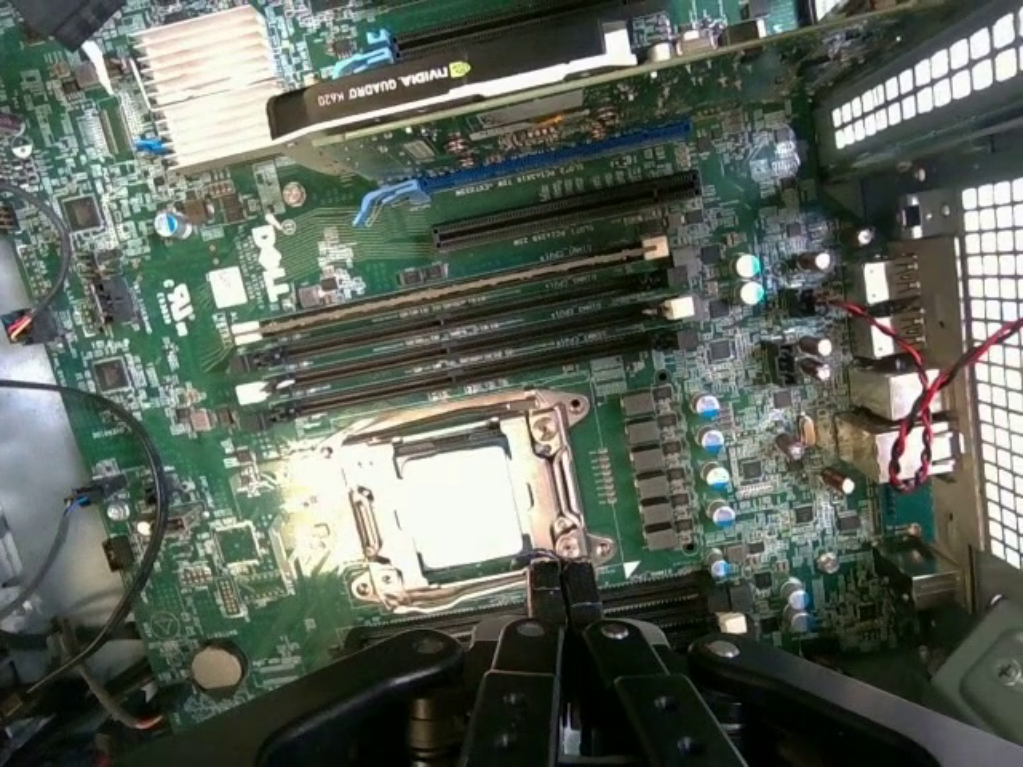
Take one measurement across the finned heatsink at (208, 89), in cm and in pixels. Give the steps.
Actual size: about 4.3 cm
Opposite edges: (153, 103), (277, 72)
Size in pixels = sqrt((277 - 153)^2 + (103 - 72)^2) = 128 px
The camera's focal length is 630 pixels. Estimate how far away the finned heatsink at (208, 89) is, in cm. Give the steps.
Distance = focal length * actual size / size in pixels = 630 * 4.3 / 128 = 21.2 cm
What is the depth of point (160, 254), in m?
0.224
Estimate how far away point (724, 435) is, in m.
0.227
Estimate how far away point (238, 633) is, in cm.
25.2
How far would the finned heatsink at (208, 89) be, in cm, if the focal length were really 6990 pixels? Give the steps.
Distance = focal length * actual size / size in pixels = 6990 * 4.3 / 128 = 234.8 cm
